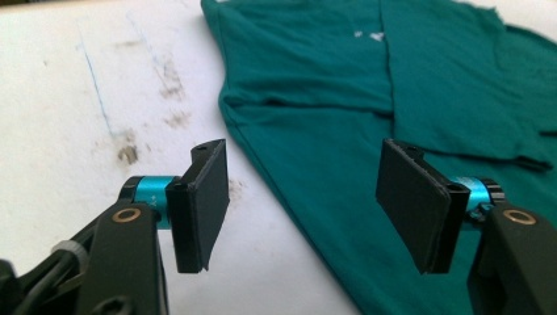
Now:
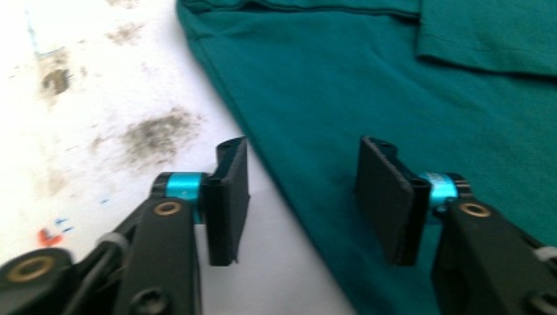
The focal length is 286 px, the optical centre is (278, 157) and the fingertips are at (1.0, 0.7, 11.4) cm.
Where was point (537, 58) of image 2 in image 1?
[474, 144]
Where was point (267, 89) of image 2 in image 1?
[290, 164]
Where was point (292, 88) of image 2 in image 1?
[308, 163]
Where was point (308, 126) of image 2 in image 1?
[322, 191]
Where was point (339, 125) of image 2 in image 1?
[344, 190]
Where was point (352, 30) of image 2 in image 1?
[347, 122]
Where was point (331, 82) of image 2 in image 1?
[335, 159]
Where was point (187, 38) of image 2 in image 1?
[226, 125]
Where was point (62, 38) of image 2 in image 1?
[130, 122]
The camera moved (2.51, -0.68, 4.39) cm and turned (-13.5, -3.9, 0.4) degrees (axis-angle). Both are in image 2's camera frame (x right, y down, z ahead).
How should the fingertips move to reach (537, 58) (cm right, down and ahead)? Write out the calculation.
Match in image 1: (474, 144)
Lens distortion: small
Without the rotation = (474, 144) rotated by (13.5, 3.9, -0.4) degrees = (513, 70)
Shift in x = 513 − 537 = -24 px
Pixels from centre = 513 − 278 = 235 px
Depth = (focal length × move right − pixels from centre × move ahead) ÷ shift = (286 × 2.51 − 235 × 4.39) ÷ (-24) = (717.86 − 1031.65) ÷ (-24) = -313.79 ÷ (-24) = 13.1 cm
Right of the camera ≈ 12.0 cm
Down from the camera ≈ -4.6 cm
From the fingertips = (right, down, depth) − fingertips = (12.0, -4.6, 13.1) − (1.0, 0.7, 11.4) = (11.0, -5.3, 1.7) cm
Is that point where the fingertips would close? no
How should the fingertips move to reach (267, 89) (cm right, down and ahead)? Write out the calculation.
Match in image 1: (290, 164)
Lens distortion: small
Without the rotation = (290, 164) rotated by (13.5, 3.9, -0.4) degrees = (310, 95)
Shift in x = 310 − 267 = 43 px
Pixels from centre = 310 − 278 = 32 px
Depth = (focal length × move right − pixels from centre × move ahead) ÷ shift = (286 × 2.51 − 32 × 4.39) ÷ 43 = (717.86 − 140.48) ÷ 43 = 577.38 ÷ 43 = 13.4 cm
Right of the camera = (x − centre x) × depth ÷ focal length = (267 − 278) × 13.4 ÷ 286 = -0.5 cm
Down from the camera = (y − centre y) × depth ÷ focal length = (89 − 157) × 13.4 ÷ 286 = -3.2 cm
From the fingertips = (right, down, depth) − fingertips = (-0.5, -3.2, 13.4) − (1.0, 0.7, 11.4) = (-1.5, -3.9, 2.0) cm
Is that point where the fingertips would close? no
